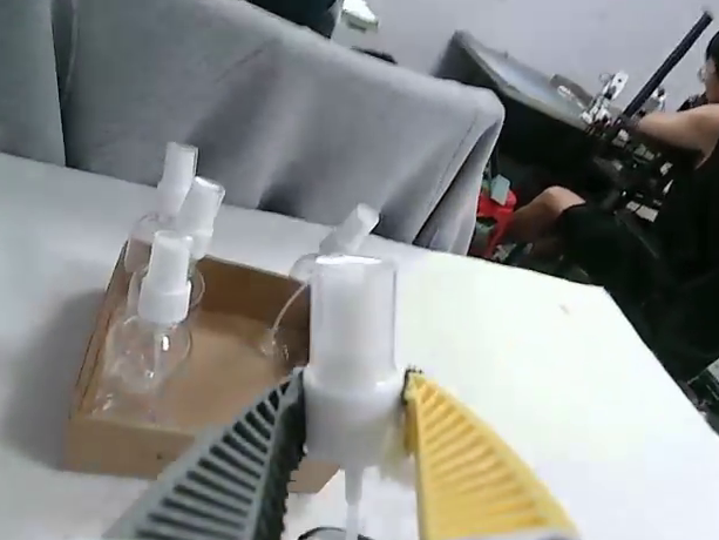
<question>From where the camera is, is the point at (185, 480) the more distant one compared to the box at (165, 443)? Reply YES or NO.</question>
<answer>NO</answer>
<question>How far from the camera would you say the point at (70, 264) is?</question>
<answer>43.3 cm</answer>
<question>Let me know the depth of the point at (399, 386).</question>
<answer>11.9 cm</answer>
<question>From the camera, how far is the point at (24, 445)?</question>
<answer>30.6 cm</answer>
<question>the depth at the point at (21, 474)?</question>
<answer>29.4 cm</answer>
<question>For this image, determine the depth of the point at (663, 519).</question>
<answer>47.1 cm</answer>
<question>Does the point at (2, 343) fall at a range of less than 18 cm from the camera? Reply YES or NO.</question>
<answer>NO</answer>
